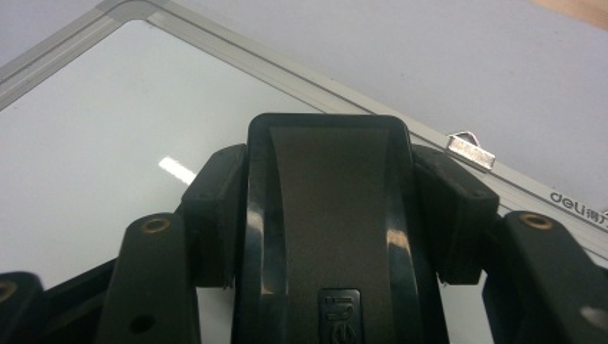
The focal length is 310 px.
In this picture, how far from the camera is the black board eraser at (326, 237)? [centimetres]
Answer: approx. 7.6 cm
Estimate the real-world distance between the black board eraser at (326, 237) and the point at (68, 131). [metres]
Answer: approx. 0.111 m
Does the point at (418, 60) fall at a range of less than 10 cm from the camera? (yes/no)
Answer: no
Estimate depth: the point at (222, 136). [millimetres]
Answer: approx. 124 mm
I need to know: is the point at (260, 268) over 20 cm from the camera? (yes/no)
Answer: no
